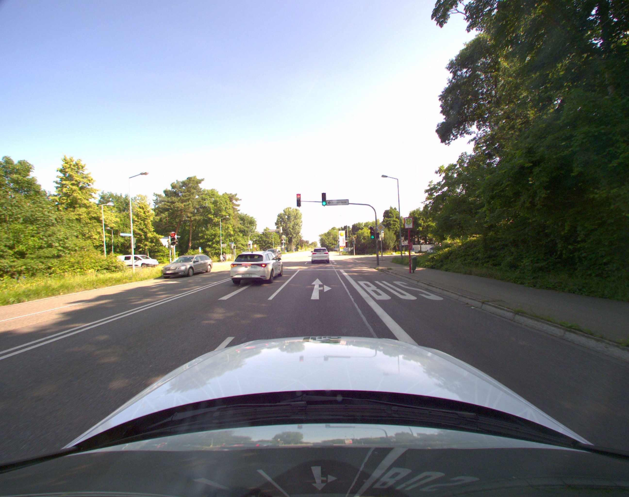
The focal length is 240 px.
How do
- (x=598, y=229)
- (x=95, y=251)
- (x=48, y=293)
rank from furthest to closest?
1. (x=95, y=251)
2. (x=48, y=293)
3. (x=598, y=229)

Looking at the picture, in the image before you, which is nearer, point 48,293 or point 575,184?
point 575,184

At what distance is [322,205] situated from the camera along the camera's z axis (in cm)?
2081

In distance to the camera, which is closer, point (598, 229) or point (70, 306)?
point (598, 229)

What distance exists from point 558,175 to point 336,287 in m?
8.39

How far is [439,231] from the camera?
28.0 metres

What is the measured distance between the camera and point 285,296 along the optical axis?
24.5ft

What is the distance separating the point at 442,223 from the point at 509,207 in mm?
16726

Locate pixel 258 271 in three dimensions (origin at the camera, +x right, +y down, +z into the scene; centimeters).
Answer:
(-250, 101, 974)

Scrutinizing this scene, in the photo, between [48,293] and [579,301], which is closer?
[579,301]

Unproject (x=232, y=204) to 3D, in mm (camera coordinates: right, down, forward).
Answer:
(-21062, -10269, 57255)

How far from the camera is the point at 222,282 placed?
10741 millimetres

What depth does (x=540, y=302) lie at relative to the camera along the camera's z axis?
18.9ft

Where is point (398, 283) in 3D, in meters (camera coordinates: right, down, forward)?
(3.49, 1.56, 10.31)

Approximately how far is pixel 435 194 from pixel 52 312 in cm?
3369

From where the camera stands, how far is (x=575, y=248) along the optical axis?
818 cm

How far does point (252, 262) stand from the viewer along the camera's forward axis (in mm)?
9739

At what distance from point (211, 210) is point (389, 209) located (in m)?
38.5

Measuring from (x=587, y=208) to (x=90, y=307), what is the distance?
1516 cm

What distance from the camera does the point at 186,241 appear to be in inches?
2046

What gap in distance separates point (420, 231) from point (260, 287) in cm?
4195

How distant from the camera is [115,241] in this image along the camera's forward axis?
4289cm

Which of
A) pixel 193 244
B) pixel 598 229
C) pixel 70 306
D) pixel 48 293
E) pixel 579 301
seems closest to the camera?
pixel 579 301
